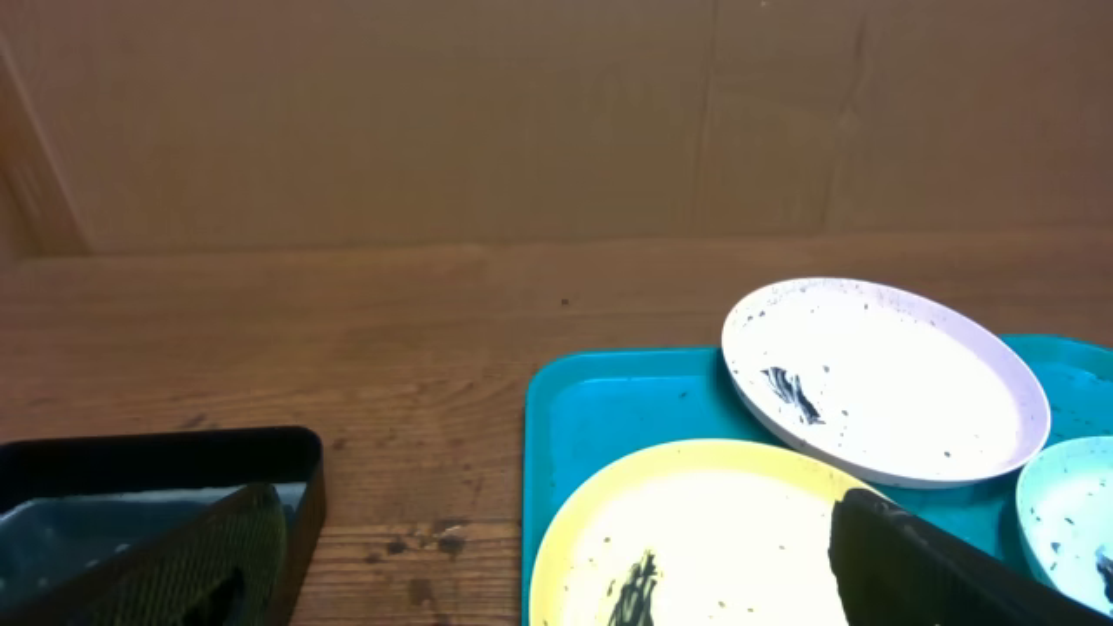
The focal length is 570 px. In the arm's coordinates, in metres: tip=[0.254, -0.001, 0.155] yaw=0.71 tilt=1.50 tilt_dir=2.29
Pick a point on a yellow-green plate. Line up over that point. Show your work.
Yellow-green plate: pixel (712, 539)
Going straight down, the gripper lands: below the image
Offset right in the image ≈ 0.075 m
Offset up in the image ≈ 0.119 m
Image right, in the arm's axes = (cos(yaw), sin(yaw)) = (cos(0.71), sin(0.71)) = (0.758, 0.652)
Image up, in the arm's axes = (-sin(yaw), cos(yaw)) = (-0.652, 0.758)
Move = offset right × image right + offset up × image up = 0.075 × (0.758, 0.652) + 0.119 × (-0.652, 0.758) = (-0.021, 0.139) m
New position = tip + move = (0.254, -0.001) + (-0.021, 0.139) = (0.233, 0.138) m
Distance to move = √((-0.021)² + 0.139²) = 0.141 m
Already lined up (within 0.02 m)? 0.141 ≥ 0.02, so no
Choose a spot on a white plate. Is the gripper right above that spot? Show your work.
White plate: pixel (884, 376)
Going straight down, the gripper lands: below the image
Offset right in the image ≈ 0.217 m
Offset up in the image ≈ 0.241 m
Image right, in the arm's axes = (cos(yaw), sin(yaw)) = (cos(0.71), sin(0.71)) = (0.758, 0.652)
Image up, in the arm's axes = (-sin(yaw), cos(yaw)) = (-0.652, 0.758)
Move = offset right × image right + offset up × image up = 0.217 × (0.758, 0.652) + 0.241 × (-0.652, 0.758) = (0.007, 0.324) m
New position = tip + move = (0.254, -0.001) + (0.007, 0.324) = (0.261, 0.323) m
Distance to move = √(0.007² + 0.324²) = 0.324 m
Lined up (within 0.02 m)? 0.324 ≥ 0.02, so no
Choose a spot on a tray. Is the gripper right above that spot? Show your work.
Tray: pixel (600, 409)
Going straight down, the gripper lands: below the image
Offset right in the image ≈ 0.026 m
Offset up in the image ≈ 0.223 m
Image right, in the arm's axes = (cos(yaw), sin(yaw)) = (cos(0.71), sin(0.71)) = (0.758, 0.652)
Image up, in the arm's axes = (-sin(yaw), cos(yaw)) = (-0.652, 0.758)
Move = offset right × image right + offset up × image up = 0.026 × (0.758, 0.652) + 0.223 × (-0.652, 0.758) = (-0.126, 0.186) m
New position = tip + move = (0.254, -0.001) + (-0.126, 0.186) = (0.128, 0.185) m
Distance to move = √((-0.126)² + 0.186²) = 0.225 m
Lined up (within 0.02 m)? 0.225 ≥ 0.02, so no
